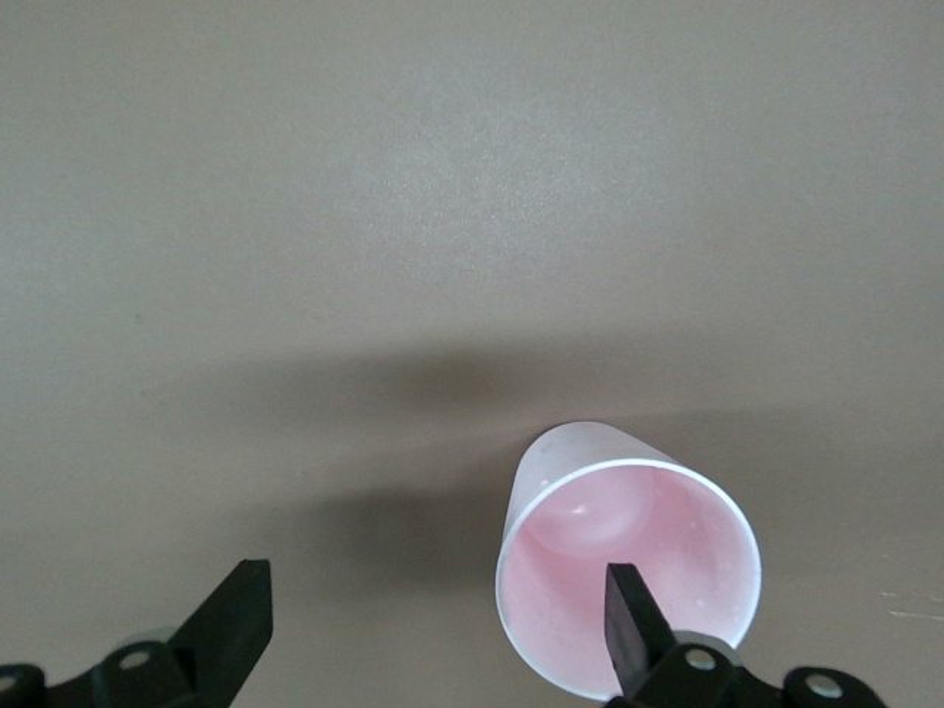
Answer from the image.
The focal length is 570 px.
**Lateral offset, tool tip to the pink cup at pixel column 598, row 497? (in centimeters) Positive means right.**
6.1

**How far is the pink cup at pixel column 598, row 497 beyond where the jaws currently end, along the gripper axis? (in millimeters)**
74

